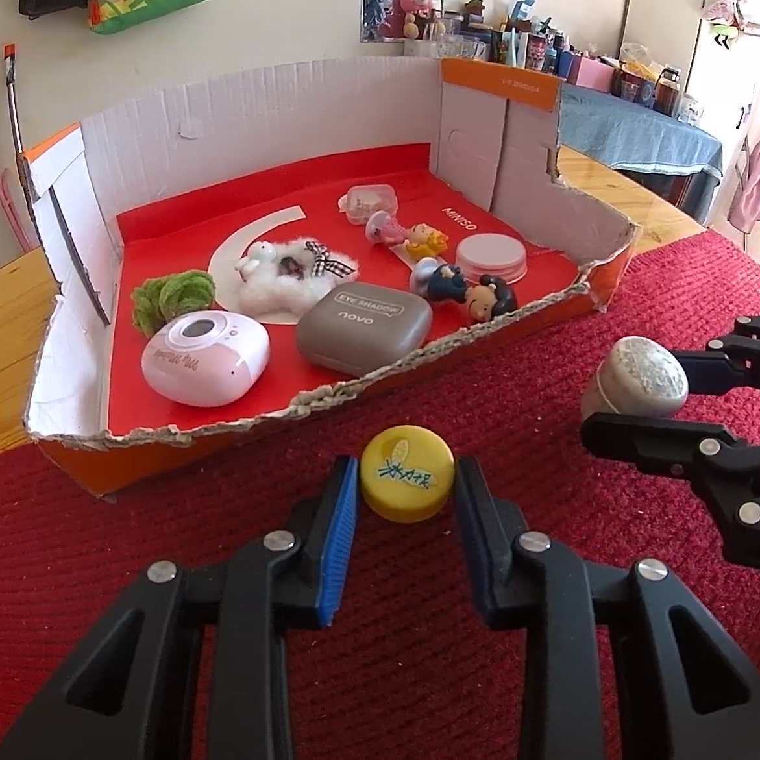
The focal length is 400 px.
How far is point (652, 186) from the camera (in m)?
1.355
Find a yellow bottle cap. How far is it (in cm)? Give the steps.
Position in the image: (409, 481)
Edges: (402, 425), (412, 523)
Span in the image = sqrt((412 - 402)^2 + (523 - 425)^2) = 99 px
Actual span: about 3.1 cm
Distance = focal length * actual span / span in the image = 400 * 3.1 / 99 = 12.5 cm
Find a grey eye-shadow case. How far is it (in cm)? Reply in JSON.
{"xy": [363, 328], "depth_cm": 14.9}
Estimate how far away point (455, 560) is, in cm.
11.8
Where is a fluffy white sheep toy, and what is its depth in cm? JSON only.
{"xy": [289, 274], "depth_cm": 19.1}
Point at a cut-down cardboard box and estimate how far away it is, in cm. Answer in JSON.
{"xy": [300, 97], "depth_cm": 23.0}
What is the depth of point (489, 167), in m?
0.258
